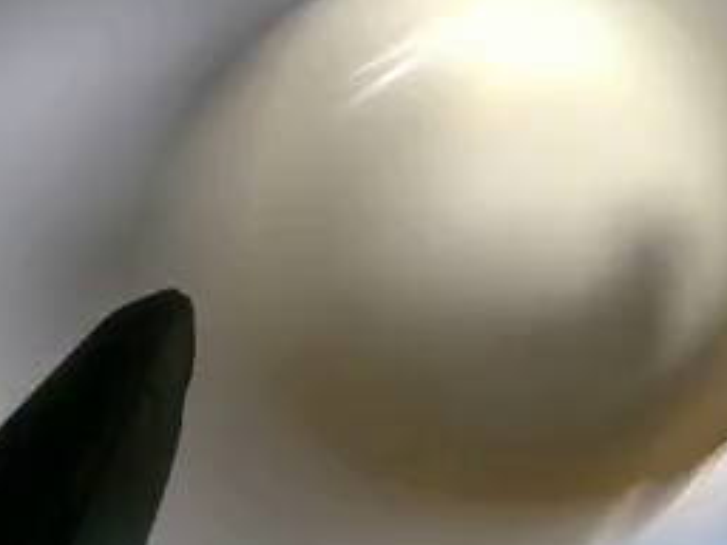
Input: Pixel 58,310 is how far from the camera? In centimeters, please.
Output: about 29 cm
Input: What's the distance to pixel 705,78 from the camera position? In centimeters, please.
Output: about 24 cm
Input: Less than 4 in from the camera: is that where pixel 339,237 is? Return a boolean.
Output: false
